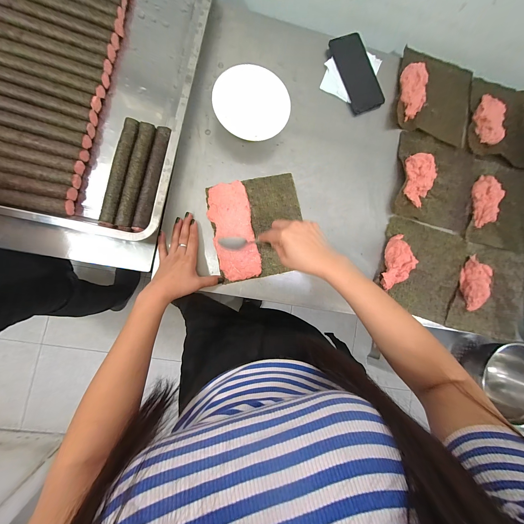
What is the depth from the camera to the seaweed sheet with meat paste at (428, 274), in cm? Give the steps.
Edge pixels: (439, 230), (412, 314)
Physical size parallel to the image plane ≈ 19.3 cm
Size in pixels = √((439 − 412)² + (314 − 230)²) = 88 px
Focal length ≈ 230 px
Distance = focal length × physical size ÷ size in pixels = 230 × 19.3 ÷ 88 = 50.4 cm
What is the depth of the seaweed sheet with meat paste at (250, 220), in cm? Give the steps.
Edge pixels: (248, 179), (265, 277)
Physical size parallel to the image plane ≈ 19.9 cm
Size in pixels = √((265 − 248)² + (277 − 179)²) = 99 px
Distance = focal length × physical size ÷ size in pixels = 230 × 19.9 ÷ 99 = 46.2 cm
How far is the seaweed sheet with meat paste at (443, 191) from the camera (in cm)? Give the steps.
Edge pixels: (435, 140), (425, 223)
Physical size parallel to the image plane ≈ 18.9 cm
Size in pixels = √((435 − 425)² + (223 − 140)²) = 84 px
Distance = focal length × physical size ÷ size in pixels = 230 × 18.9 ÷ 84 = 51.8 cm
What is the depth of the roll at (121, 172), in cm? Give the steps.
Edge pixels: (132, 118), (104, 225)
Physical size parallel to the image plane ≈ 20.8 cm
Size in pixels = √((132 − 104)² + (225 − 118)²) = 111 px
Distance = focal length × physical size ÷ size in pixels = 230 × 20.8 ÷ 111 = 43.1 cm
